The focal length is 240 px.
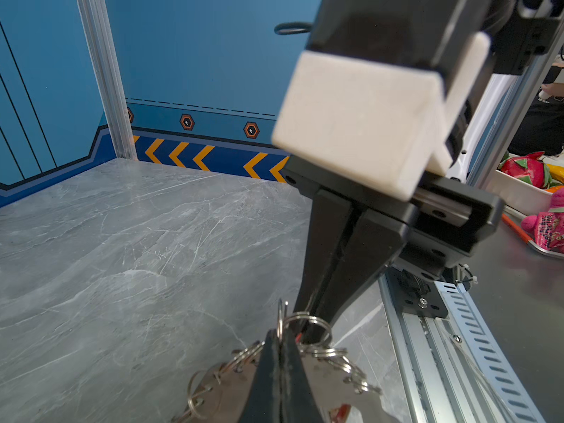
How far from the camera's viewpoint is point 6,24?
44.3cm

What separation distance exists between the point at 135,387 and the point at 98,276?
17.4 centimetres

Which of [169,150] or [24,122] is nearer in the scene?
[24,122]

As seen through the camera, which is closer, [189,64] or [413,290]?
[413,290]

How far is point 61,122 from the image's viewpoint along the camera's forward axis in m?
0.571

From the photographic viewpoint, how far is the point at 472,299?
36.6 centimetres

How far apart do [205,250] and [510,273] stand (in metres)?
0.532

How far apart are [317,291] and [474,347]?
31.1 centimetres

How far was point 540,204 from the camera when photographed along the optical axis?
54.7 cm

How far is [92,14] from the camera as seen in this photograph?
1.879ft

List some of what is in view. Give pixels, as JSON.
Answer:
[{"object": "flat silvery plate", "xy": [222, 381]}, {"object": "silver keyring", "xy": [282, 313]}]

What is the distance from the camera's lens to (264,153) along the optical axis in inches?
27.40

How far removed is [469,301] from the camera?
36.1 centimetres

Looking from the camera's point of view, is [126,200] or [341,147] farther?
[126,200]

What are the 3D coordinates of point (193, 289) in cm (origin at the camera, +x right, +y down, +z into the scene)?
(-12.4, 10.2, 33.2)

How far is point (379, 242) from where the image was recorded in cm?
10.7

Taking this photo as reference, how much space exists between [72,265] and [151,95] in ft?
1.676

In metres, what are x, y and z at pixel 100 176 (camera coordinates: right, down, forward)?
(-0.458, -0.084, 0.591)
